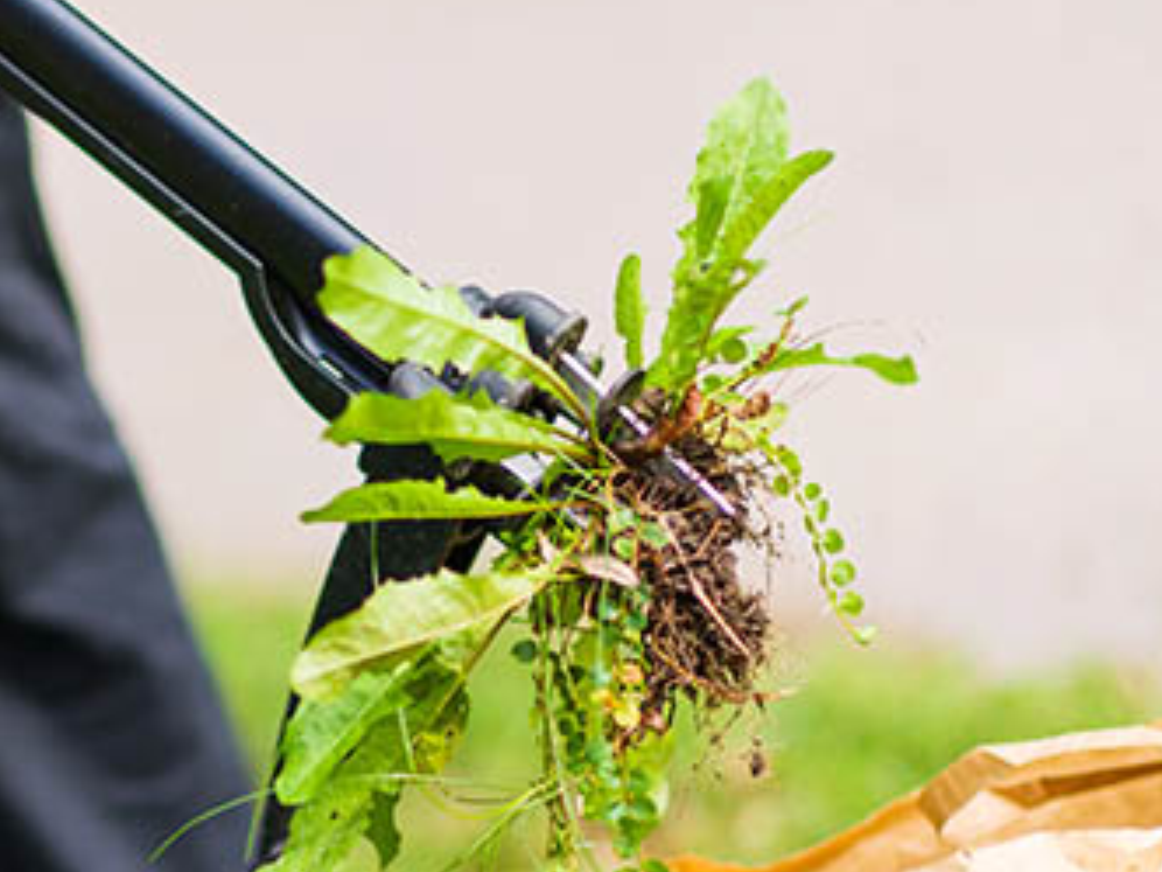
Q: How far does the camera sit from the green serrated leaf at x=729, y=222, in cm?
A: 83.2 centimeters.
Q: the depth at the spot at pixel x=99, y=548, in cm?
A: 120.9 centimeters.
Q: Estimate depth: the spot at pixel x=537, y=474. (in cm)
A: 85.8 centimeters.
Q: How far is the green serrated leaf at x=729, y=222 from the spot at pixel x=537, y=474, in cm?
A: 10.0 centimeters.
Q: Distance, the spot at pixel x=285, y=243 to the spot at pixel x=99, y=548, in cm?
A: 34.8 centimeters.
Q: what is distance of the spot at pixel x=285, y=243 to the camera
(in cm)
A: 88.6 centimeters.
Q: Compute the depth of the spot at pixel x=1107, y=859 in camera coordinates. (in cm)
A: 83.9 centimeters.
